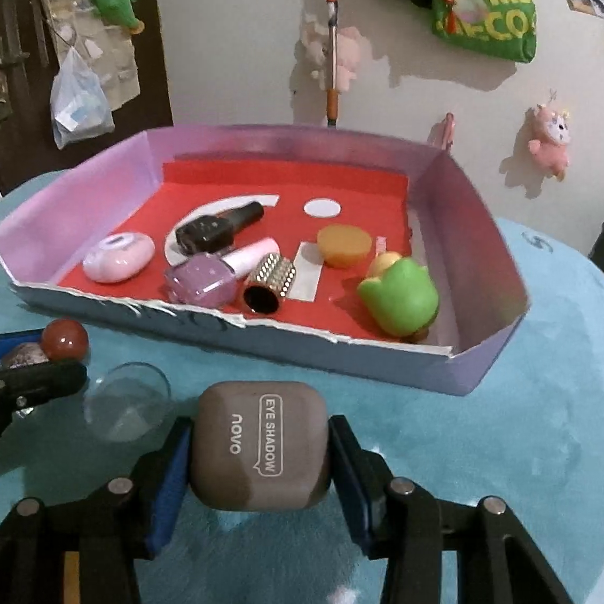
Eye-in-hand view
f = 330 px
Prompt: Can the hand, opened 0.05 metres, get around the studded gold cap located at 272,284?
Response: yes

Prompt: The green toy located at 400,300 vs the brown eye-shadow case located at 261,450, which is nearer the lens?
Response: the brown eye-shadow case

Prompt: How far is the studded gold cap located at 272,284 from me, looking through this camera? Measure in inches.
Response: 7 inches

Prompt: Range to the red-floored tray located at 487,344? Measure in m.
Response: 0.11 metres

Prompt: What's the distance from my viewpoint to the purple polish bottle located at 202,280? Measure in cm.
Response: 18 centimetres

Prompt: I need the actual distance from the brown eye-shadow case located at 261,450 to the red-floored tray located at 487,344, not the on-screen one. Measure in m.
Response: 0.10 metres

